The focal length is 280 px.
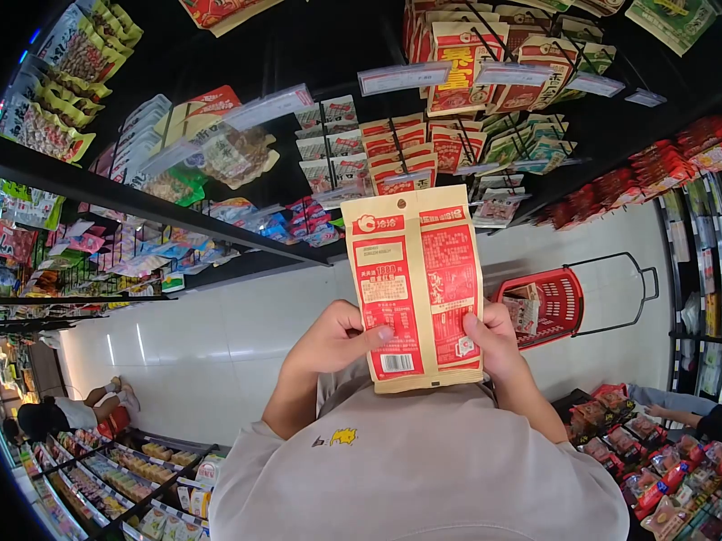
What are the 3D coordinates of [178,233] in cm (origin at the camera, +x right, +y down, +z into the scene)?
(-60.7, -12.4, 76.9)

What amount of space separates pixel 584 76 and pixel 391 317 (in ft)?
1.370

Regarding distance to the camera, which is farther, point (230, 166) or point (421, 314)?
point (230, 166)

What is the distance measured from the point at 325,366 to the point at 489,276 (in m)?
1.414

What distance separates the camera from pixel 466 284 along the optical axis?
272mm

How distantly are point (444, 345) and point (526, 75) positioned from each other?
0.349 meters

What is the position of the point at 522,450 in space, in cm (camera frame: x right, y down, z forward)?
(15.3, 17.8, 19.5)

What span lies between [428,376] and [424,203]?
200 millimetres

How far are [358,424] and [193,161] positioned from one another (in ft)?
1.695

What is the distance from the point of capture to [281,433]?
13.66 inches

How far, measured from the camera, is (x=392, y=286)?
28.2 cm

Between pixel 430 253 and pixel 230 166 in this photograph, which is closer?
pixel 430 253

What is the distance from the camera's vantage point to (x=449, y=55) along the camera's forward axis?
33.5 cm

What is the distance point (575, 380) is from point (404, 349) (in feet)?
6.721

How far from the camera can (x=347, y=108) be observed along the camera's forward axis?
710 mm

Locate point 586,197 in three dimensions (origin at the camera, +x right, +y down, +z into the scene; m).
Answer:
(0.723, -0.247, 0.656)

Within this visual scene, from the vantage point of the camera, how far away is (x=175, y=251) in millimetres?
883

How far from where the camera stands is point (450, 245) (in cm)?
27.0

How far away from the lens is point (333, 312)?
306 millimetres

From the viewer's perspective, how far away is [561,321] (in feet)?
3.777
